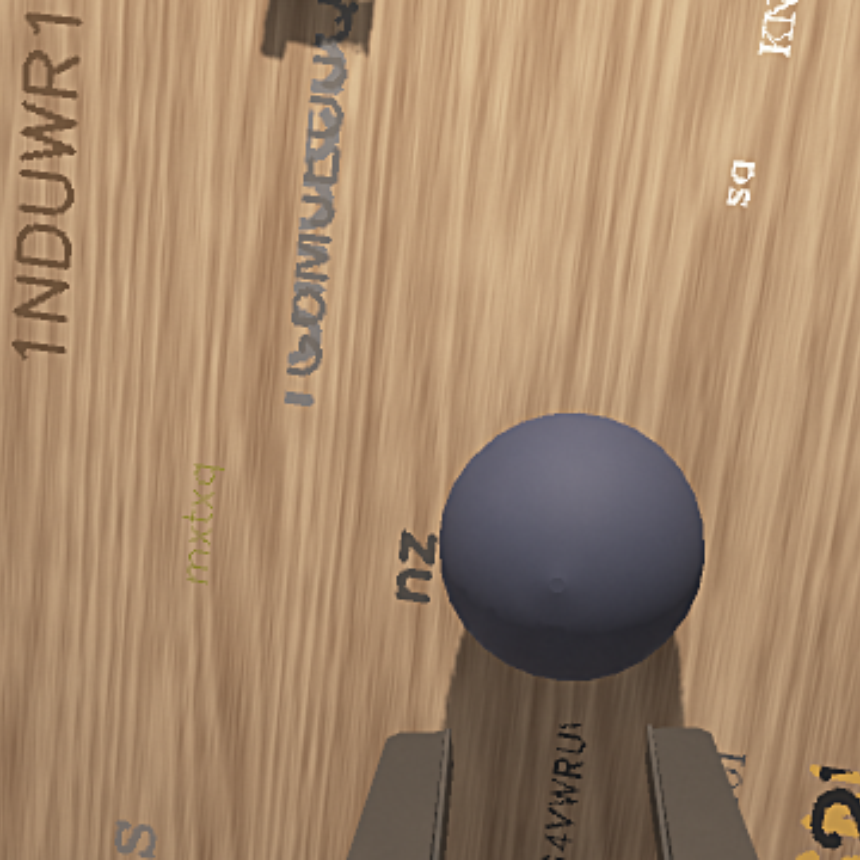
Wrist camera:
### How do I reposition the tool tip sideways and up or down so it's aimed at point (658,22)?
0.031 metres to the right, then 0.052 metres up

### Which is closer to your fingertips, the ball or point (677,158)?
the ball

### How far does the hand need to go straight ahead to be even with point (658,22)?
0.205 metres

